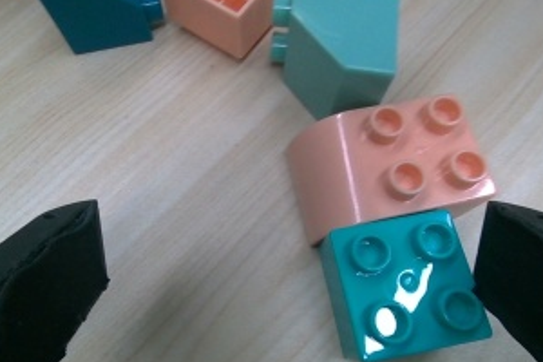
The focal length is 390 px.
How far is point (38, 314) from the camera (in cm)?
6.5
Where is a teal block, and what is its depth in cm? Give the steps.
Pixel: (408, 308)
Edge pixels: (389, 219), (419, 351)
Size in pixels = √((419 - 389)² + (351 - 219)²) = 135 px
Actual size ≈ 3.1 cm
Depth = focal length · actual size / size in pixels = 390 · 3.1 / 135 = 9.0 cm
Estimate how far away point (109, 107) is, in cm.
13.4
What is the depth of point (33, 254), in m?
0.065
